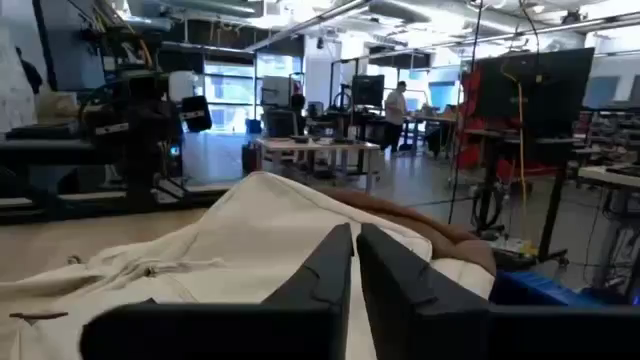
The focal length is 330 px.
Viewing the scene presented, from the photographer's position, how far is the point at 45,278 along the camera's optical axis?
1.281ft

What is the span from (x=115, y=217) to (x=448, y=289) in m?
0.757

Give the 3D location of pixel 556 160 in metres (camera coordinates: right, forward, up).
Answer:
(1.768, 2.412, 0.158)

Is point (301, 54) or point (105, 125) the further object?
point (301, 54)

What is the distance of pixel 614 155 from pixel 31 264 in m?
3.146

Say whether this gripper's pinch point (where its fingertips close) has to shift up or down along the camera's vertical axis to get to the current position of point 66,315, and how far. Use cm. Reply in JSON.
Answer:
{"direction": "down", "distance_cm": 12.5}

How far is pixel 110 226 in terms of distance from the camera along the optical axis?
0.625 meters

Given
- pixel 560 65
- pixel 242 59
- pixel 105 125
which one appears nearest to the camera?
pixel 105 125

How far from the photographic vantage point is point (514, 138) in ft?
7.663

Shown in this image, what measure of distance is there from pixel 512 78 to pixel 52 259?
266.7cm

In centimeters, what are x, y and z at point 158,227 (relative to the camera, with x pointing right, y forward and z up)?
(-32.2, 64.1, -9.1)

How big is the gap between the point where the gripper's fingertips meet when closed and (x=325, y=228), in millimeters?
259

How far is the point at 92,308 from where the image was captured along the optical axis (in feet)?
1.141

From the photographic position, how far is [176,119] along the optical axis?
1.901 ft

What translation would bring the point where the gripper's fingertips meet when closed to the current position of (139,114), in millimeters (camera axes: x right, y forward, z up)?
(-309, 421, 129)

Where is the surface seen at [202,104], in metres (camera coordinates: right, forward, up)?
(-0.217, 0.594, 0.141)

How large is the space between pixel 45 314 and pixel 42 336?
0.035 meters

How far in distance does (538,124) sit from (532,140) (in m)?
0.115

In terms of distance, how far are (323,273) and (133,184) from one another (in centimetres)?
73.7

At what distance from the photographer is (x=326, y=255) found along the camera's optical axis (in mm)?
80

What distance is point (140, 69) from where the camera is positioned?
569 mm

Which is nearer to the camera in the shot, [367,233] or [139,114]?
[367,233]

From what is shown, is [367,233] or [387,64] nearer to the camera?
[367,233]

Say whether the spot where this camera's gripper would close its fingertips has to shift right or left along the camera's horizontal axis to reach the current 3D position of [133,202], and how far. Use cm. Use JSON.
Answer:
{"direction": "left", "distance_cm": 41.7}

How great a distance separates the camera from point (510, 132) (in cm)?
237.6

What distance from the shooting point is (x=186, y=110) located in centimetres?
58.4

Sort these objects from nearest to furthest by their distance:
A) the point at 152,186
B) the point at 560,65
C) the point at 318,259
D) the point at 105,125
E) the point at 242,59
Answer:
the point at 318,259
the point at 105,125
the point at 152,186
the point at 560,65
the point at 242,59
